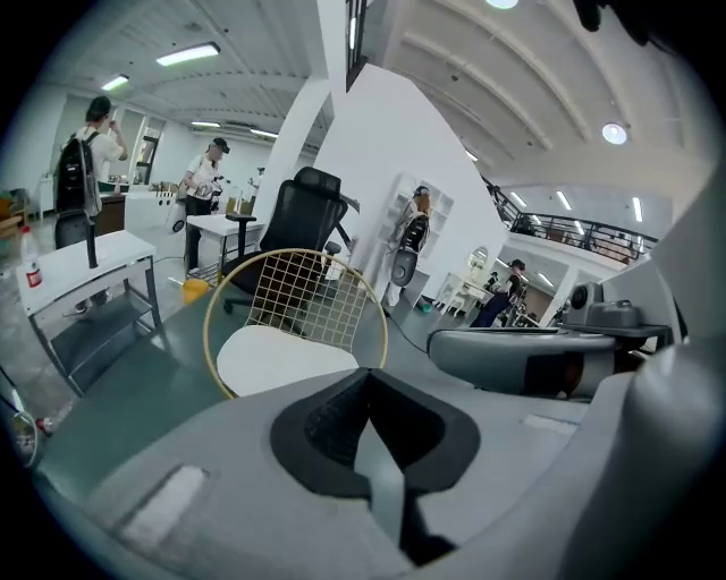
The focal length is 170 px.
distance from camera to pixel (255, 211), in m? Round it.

Approximately 1.6 m

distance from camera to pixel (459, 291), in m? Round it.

Approximately 2.8 m

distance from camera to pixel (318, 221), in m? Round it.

Approximately 1.2 m

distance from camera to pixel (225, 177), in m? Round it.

Approximately 3.7 m

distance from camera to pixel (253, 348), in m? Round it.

Approximately 0.4 m

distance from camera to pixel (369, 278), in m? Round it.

Approximately 2.4 m

